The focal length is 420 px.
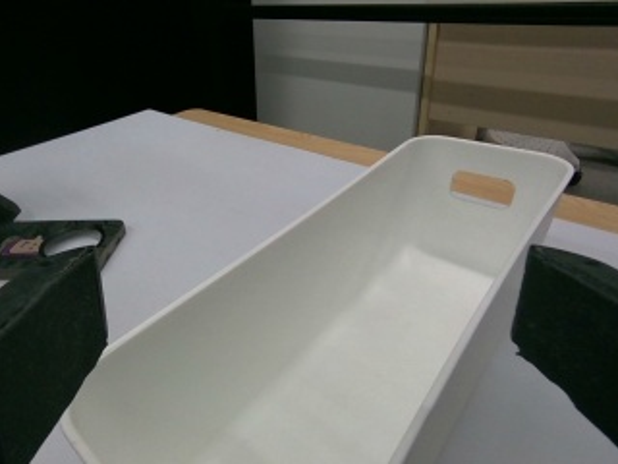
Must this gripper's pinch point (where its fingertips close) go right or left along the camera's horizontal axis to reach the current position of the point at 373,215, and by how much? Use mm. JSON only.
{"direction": "right", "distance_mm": 43}

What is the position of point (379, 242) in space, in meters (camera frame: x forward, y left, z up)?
(0.301, -0.049, -0.007)

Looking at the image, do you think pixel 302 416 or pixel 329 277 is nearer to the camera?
pixel 302 416

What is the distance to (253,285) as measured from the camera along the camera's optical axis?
195 mm

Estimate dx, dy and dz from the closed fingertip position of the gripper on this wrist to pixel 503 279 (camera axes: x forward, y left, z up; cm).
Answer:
(5.9, -7.7, -1.2)

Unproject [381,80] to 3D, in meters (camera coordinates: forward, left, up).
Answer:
(1.558, -0.260, 0.553)

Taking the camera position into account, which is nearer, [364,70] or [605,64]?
[605,64]

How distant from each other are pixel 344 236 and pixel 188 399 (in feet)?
0.417

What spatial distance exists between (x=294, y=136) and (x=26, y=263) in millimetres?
417

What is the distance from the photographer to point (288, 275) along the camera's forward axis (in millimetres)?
217

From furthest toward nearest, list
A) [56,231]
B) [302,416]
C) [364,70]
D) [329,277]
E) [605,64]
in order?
[364,70] → [605,64] → [56,231] → [329,277] → [302,416]

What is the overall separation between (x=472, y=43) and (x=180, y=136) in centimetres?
112.1

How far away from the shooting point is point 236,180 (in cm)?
47.1

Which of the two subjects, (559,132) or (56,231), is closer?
(56,231)

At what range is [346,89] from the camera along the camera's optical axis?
5.424ft

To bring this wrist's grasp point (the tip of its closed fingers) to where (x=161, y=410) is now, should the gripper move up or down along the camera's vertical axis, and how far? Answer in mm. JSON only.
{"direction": "down", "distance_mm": 68}

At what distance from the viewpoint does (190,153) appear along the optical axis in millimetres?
545

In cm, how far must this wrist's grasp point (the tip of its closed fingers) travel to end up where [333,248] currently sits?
13.6

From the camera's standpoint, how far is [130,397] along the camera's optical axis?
5.98 inches

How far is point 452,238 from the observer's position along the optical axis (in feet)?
1.060

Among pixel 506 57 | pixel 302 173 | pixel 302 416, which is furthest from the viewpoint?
pixel 506 57

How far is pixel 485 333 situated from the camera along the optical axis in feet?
0.586

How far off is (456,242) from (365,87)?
4.598 ft

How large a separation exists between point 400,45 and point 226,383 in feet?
4.898

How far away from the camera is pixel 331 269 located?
253 mm

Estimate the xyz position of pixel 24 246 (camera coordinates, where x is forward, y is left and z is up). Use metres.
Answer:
(0.343, 0.249, -0.013)

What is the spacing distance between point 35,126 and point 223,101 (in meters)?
0.707
